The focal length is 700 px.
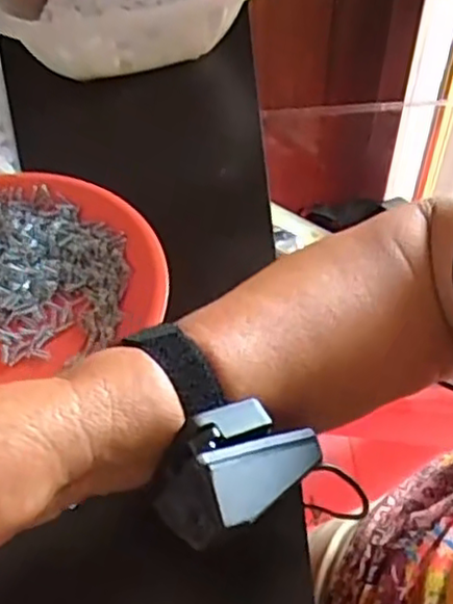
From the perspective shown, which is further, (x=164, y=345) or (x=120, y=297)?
(x=120, y=297)

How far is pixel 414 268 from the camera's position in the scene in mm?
321

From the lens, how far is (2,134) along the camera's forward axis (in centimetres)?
48.6

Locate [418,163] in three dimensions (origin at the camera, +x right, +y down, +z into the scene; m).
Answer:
(0.222, -0.159, 0.837)

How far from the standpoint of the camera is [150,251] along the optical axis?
1.308ft

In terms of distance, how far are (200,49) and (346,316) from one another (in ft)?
1.057

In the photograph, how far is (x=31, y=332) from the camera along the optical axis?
39.0cm

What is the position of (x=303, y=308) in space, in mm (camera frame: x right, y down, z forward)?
(33, 3, 302)

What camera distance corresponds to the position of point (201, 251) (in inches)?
18.64

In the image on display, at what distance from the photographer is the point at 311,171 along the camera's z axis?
902mm

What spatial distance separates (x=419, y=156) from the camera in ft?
2.709

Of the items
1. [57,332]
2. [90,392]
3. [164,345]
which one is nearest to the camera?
[90,392]

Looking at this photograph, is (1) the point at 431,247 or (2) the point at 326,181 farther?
(2) the point at 326,181

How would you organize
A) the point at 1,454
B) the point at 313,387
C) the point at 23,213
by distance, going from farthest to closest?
the point at 23,213 → the point at 313,387 → the point at 1,454

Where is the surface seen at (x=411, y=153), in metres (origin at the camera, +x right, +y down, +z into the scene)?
(0.210, -0.168, 0.820)

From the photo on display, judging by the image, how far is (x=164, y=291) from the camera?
381mm

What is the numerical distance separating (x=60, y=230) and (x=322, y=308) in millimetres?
188

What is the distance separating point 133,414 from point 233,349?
2.08 inches

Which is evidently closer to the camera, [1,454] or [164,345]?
[1,454]

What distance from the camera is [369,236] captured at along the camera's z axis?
0.332 meters

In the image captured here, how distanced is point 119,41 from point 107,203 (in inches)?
7.19

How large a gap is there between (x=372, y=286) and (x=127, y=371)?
121 mm

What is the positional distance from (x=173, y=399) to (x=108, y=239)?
0.584 ft
